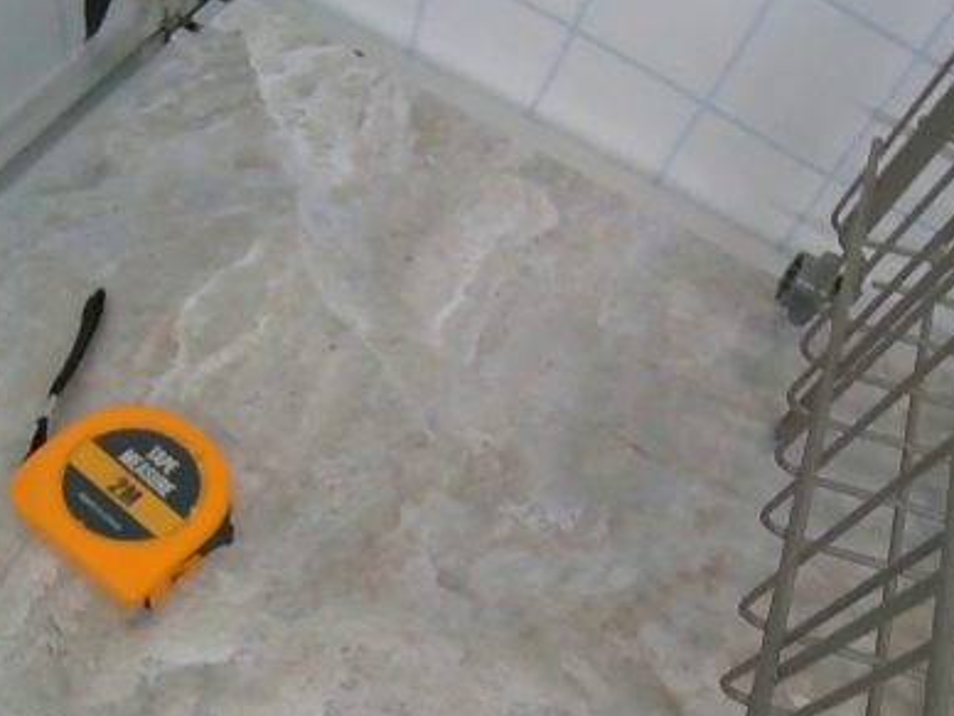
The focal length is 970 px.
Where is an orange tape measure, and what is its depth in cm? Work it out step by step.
Pixel: (124, 498)
Endpoints: (25, 523), (173, 413)
Size in the image = √((173 − 25)² + (523 − 413)²) = 184 px
Actual size ≈ 5.6 cm
Distance = focal length × actual size / size in the image = 970 × 5.6 / 184 = 29.5 cm
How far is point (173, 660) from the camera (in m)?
0.302
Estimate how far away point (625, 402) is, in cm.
40.9
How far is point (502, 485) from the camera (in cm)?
37.0
